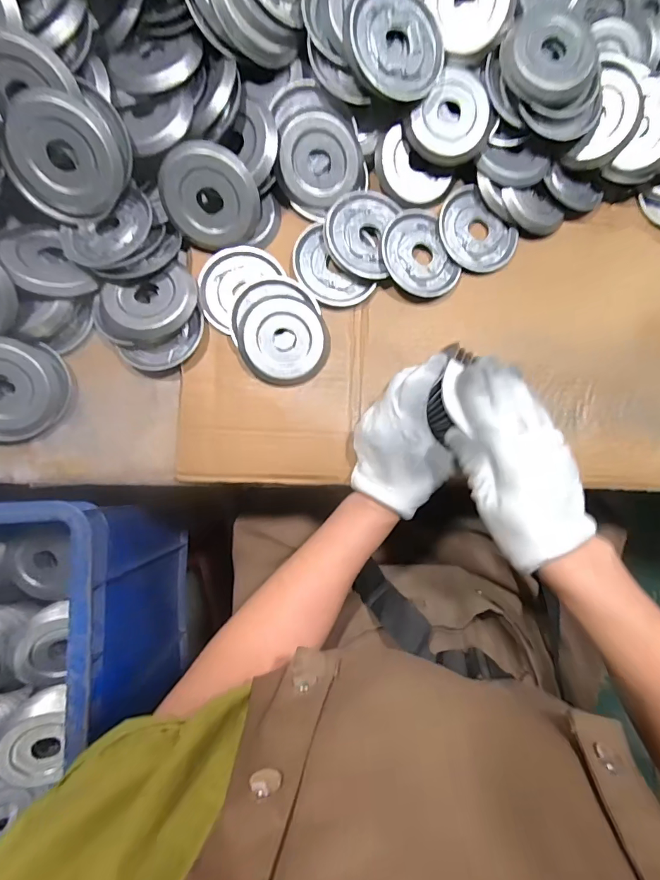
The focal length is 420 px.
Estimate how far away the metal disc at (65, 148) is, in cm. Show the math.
Endpoints: (64, 92), (64, 223)
Actual size ~ 11.2 cm
Apparent size = 223 - 92 = 131 px
Depth = focal length * actual size / apparent size = 420 * 11.2 / 131 = 35.9 cm
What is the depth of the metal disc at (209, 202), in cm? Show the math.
Endpoints: (208, 141), (208, 251)
Actual size ~ 10.1 cm
Apparent size = 251 - 141 = 110 px
Depth = focal length * actual size / apparent size = 420 * 10.1 / 110 = 38.6 cm
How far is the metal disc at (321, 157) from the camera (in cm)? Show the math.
Endpoints: (321, 110), (321, 217)
Actual size ~ 10.3 cm
Apparent size = 217 - 110 = 107 px
Depth = focal length * actual size / apparent size = 420 * 10.3 / 107 = 40.4 cm
